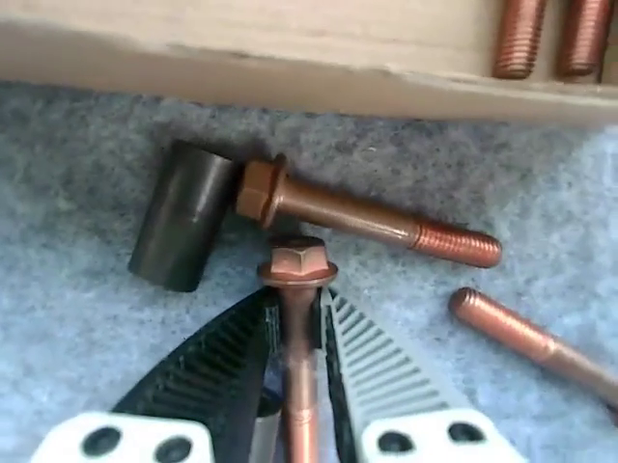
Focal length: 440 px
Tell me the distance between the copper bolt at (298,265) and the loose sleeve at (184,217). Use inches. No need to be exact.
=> Approximately 1 in.
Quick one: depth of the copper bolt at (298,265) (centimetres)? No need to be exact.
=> Approximately 10 cm.
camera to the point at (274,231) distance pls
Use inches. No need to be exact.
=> About 4 in.
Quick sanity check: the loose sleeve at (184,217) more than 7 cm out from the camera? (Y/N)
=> Y
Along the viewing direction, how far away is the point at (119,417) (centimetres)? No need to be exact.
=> The point at (119,417) sits about 7 cm away.
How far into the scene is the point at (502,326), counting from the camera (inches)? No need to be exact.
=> It's about 5 in away.
